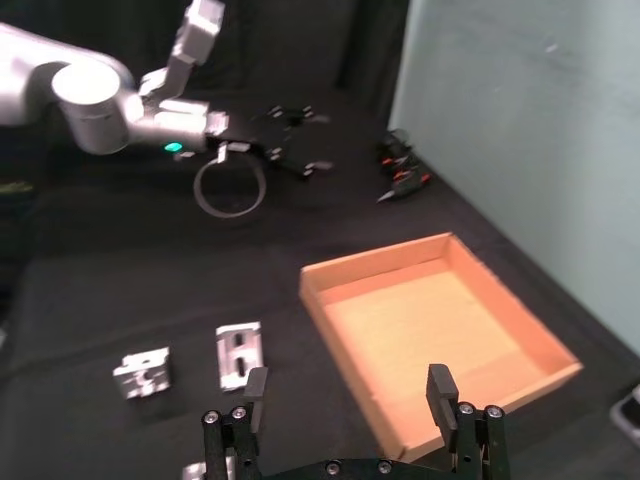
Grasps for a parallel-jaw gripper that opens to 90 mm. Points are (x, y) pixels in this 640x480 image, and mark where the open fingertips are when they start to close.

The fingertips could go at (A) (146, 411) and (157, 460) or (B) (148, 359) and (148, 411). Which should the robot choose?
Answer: B

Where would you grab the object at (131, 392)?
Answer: [[107, 396], [182, 373]]

